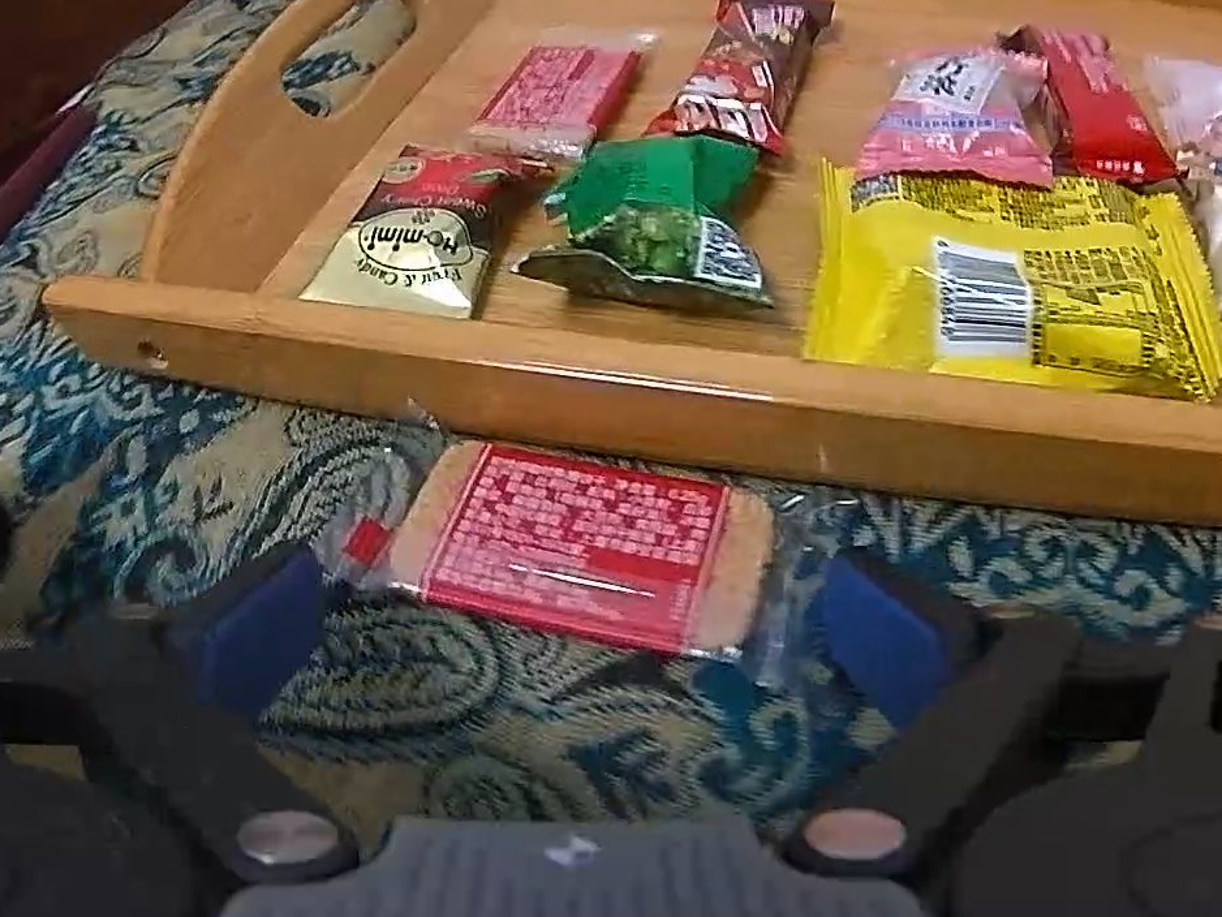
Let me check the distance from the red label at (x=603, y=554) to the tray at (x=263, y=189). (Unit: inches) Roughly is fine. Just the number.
5
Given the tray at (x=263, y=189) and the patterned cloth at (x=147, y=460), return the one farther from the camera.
tray
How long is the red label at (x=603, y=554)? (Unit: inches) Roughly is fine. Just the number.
2
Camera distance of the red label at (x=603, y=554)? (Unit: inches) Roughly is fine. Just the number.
7
